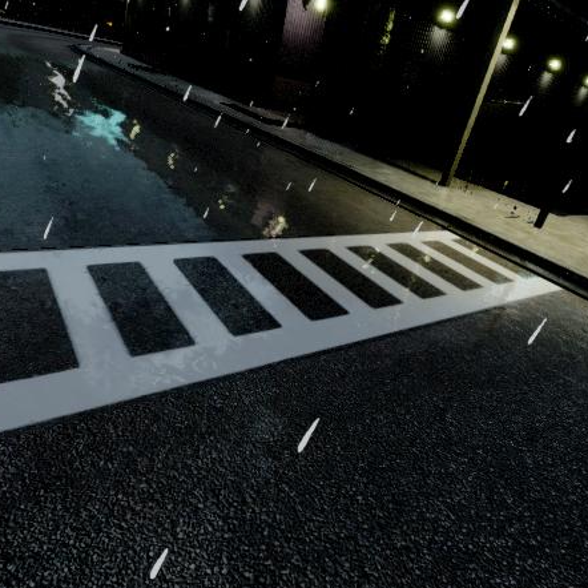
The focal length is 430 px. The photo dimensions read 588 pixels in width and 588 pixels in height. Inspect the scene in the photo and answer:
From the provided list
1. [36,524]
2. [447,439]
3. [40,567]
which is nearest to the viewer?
[40,567]

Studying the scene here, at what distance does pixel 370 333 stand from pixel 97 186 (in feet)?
18.4

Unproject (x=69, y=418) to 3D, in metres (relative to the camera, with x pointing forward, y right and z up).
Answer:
(3.23, -1.67, -0.92)

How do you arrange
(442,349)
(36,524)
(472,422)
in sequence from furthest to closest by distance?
(442,349)
(472,422)
(36,524)

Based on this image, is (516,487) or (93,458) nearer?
(93,458)

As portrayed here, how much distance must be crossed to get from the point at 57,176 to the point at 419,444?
295 inches

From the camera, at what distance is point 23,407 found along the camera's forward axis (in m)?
3.23

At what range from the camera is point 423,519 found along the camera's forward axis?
3070 millimetres

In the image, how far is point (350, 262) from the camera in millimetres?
7021

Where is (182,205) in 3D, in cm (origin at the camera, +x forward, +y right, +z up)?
(773, -200, 160)

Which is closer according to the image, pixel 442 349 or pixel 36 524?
pixel 36 524

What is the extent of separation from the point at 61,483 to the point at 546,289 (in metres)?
8.13

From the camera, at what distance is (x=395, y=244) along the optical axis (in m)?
8.35

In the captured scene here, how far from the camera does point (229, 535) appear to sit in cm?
270

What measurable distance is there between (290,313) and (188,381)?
5.70 feet

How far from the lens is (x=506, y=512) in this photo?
10.7ft

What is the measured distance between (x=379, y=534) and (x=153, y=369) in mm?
2291

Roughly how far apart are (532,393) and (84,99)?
16.6 metres

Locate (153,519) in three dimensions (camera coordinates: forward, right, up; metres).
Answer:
(2.69, -0.87, -1.40)

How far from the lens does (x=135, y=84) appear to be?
22220 millimetres

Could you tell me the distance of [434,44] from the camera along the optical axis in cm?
1794

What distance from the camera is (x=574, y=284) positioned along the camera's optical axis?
826 centimetres

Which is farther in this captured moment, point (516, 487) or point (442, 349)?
point (442, 349)
